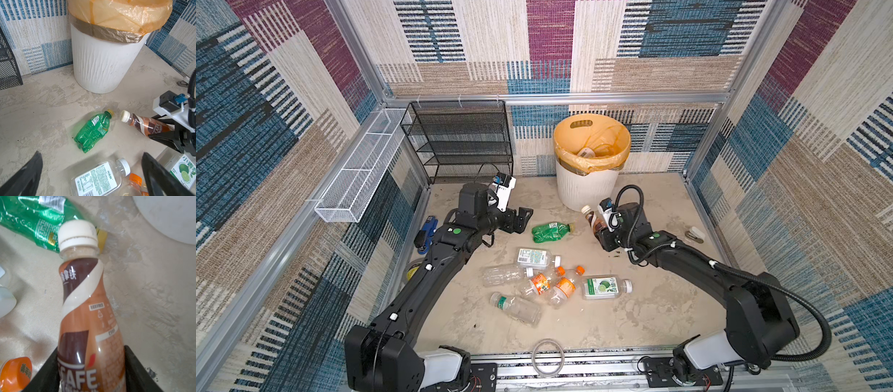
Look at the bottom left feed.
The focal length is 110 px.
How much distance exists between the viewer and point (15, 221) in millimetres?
136

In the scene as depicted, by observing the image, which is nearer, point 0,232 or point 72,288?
point 72,288

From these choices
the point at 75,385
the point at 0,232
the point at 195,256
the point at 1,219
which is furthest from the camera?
the point at 195,256

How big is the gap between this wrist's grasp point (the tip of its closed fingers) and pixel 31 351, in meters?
0.108

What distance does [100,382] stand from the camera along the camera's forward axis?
6.5 centimetres

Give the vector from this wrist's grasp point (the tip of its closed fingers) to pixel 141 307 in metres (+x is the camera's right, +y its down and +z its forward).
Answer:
(0.072, -0.031, 0.077)

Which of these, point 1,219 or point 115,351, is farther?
point 1,219

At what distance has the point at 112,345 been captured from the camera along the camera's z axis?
7.4cm

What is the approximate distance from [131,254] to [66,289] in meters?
0.138

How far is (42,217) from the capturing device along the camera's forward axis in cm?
14.2

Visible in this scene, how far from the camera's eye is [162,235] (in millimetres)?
188

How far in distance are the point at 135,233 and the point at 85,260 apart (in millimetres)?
146

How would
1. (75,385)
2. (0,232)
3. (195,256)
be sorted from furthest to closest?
(195,256)
(0,232)
(75,385)

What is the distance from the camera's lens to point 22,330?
15.3cm

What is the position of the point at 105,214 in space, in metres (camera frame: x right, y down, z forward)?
(0.012, -0.125, 0.184)

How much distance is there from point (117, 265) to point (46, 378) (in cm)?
15.5

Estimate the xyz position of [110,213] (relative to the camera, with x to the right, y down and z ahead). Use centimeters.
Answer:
(2.0, -12.7, 18.5)

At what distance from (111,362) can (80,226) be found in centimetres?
8.8

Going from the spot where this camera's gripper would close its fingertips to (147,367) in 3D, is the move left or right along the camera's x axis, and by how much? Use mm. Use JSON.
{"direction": "right", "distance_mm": 77}

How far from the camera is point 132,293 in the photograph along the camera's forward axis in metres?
0.173

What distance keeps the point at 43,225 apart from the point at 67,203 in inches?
1.60

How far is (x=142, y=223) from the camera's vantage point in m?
0.188

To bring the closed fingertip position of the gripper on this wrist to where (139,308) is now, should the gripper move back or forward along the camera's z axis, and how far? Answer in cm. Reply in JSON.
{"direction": "forward", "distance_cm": 7.6}

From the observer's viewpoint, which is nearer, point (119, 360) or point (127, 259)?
point (119, 360)

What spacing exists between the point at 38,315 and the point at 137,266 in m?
0.165

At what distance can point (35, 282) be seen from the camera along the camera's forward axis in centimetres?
16.2

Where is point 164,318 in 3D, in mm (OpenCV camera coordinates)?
(100, 35, 172)
